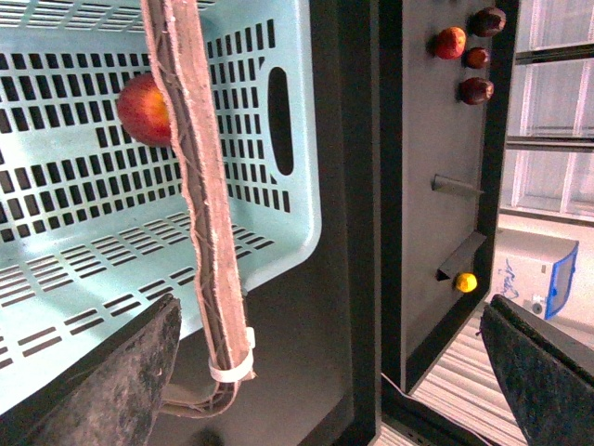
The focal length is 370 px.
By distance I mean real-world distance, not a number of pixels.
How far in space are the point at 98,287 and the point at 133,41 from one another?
27.8 centimetres

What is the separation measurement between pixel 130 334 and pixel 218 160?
104mm

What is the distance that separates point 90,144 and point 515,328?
0.434 meters

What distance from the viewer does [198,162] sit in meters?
0.161

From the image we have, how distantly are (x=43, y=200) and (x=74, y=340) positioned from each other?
7.63 inches

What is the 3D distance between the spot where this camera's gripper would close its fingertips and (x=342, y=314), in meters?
0.751

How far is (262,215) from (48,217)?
226mm

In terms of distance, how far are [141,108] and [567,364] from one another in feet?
1.218

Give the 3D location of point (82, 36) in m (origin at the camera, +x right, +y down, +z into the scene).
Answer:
(-0.221, -0.196, 0.378)

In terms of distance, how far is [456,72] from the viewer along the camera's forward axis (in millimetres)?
1071

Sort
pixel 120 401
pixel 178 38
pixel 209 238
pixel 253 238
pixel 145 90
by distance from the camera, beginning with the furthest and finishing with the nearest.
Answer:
pixel 253 238, pixel 145 90, pixel 209 238, pixel 178 38, pixel 120 401

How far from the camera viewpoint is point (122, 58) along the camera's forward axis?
40.8 cm

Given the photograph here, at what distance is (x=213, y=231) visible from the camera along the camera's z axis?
172mm

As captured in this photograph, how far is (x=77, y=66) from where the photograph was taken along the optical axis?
0.380 metres

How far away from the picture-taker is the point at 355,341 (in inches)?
34.02

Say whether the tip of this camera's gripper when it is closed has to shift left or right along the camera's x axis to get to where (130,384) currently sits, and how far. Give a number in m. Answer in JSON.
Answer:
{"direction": "left", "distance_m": 0.043}

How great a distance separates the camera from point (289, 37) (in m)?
0.348

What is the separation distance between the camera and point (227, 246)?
184 millimetres

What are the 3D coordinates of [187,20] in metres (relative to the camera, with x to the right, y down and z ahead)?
(-0.044, -0.083, 0.148)

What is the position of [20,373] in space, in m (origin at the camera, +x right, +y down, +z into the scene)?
(-0.173, 0.092, 0.231)

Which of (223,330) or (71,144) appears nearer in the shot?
(223,330)

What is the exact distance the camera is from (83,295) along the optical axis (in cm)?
30.2

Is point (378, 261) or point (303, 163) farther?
point (378, 261)

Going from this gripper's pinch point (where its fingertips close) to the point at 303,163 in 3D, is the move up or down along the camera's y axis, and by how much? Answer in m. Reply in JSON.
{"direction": "up", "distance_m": 0.086}

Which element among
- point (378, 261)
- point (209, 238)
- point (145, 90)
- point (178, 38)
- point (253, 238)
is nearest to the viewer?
point (178, 38)

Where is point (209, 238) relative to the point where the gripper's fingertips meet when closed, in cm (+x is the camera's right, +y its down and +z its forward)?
(-5.0, -1.6, 7.2)

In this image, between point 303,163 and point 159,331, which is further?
point 303,163
